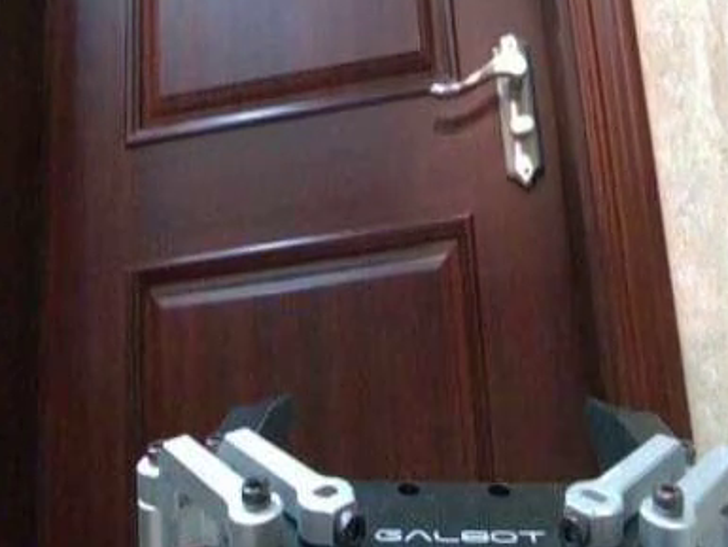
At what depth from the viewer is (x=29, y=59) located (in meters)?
0.840

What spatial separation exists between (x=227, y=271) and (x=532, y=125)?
16.18 inches

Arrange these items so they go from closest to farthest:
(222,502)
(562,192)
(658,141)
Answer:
(222,502) < (658,141) < (562,192)

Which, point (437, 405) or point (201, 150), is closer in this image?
point (437, 405)

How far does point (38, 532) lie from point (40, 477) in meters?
0.049

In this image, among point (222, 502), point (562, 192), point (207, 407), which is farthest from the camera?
point (207, 407)

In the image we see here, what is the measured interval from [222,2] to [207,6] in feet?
0.072

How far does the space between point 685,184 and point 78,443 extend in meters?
0.759

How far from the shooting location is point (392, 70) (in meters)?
0.796

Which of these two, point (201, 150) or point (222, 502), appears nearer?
point (222, 502)

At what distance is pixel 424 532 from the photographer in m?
0.129

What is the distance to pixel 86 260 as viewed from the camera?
2.758ft

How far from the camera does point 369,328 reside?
2.524ft

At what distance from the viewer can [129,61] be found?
2.825ft

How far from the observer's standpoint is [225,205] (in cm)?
81.7

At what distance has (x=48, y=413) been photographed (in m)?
0.824

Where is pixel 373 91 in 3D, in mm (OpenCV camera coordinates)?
(16, -180, 798)

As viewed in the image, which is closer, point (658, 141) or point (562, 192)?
point (658, 141)

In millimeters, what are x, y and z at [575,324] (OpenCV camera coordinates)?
(254, 45, 717)

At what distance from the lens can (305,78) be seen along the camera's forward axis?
816 millimetres

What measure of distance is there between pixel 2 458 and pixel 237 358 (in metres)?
0.274

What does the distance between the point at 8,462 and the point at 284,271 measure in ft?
1.177

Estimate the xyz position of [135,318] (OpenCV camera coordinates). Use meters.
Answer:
(-0.291, 0.042, 0.823)
